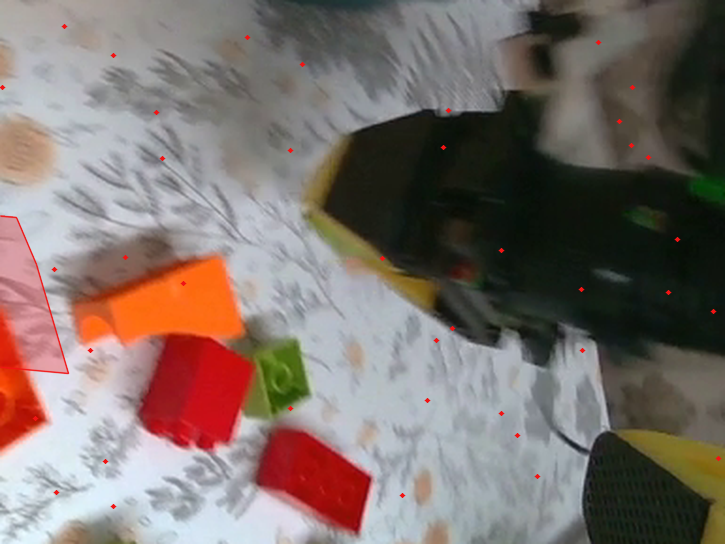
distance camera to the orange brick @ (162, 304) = 0.304 metres.
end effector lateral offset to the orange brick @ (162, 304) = Left by 0.044 metres.
